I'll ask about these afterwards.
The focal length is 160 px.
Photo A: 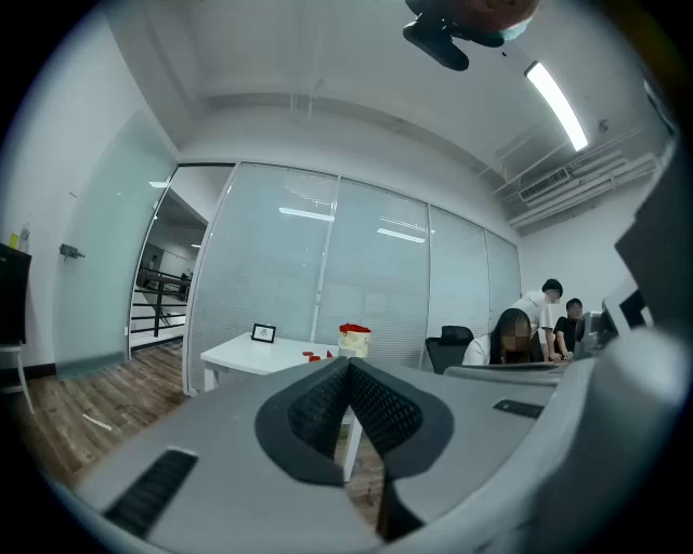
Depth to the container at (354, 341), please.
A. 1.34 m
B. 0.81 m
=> B.
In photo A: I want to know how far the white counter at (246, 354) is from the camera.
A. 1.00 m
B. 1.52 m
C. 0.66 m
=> C.
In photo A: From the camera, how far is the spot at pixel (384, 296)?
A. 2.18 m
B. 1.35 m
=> B.
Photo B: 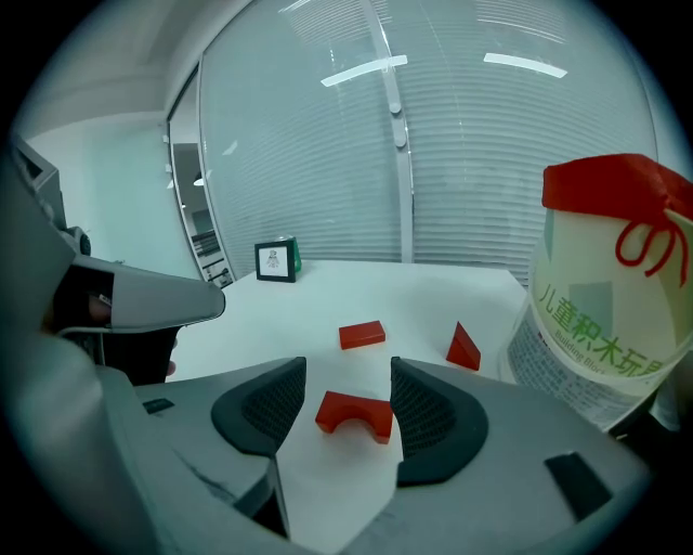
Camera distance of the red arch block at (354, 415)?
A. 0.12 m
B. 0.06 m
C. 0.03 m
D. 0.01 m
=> A.
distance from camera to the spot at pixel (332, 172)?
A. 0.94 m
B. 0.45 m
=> B.
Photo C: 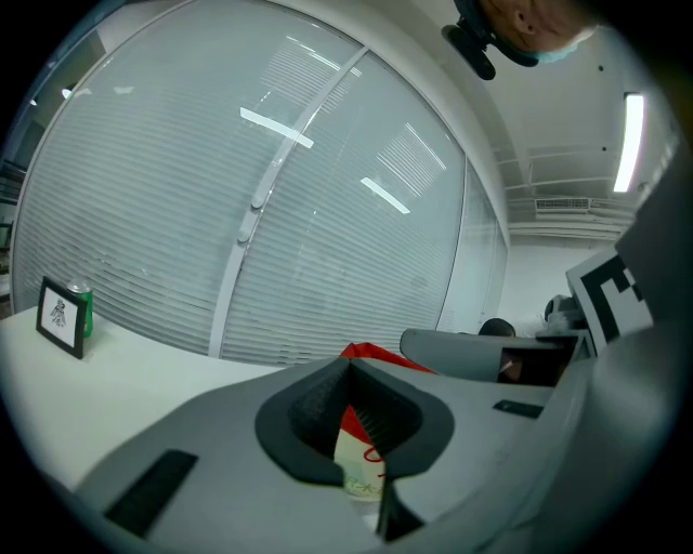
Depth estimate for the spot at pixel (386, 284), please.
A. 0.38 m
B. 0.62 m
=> B.
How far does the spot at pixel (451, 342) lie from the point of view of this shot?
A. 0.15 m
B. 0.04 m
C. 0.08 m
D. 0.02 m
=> A.
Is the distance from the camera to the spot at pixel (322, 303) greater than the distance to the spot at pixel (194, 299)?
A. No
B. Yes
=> B.
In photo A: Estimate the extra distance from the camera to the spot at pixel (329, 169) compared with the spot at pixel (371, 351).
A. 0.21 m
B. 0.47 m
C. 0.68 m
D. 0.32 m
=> A.
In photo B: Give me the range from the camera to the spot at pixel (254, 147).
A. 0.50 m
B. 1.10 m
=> A.
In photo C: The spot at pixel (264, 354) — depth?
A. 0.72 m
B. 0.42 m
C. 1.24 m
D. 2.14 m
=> B.
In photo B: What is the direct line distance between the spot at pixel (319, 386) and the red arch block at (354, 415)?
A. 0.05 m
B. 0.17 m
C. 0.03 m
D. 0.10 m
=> A.
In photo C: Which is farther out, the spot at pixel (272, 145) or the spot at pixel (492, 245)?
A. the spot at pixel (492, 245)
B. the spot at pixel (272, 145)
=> A.
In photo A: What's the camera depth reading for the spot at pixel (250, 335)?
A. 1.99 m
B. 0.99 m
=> B.
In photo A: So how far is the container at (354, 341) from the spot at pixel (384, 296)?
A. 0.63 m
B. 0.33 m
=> A.
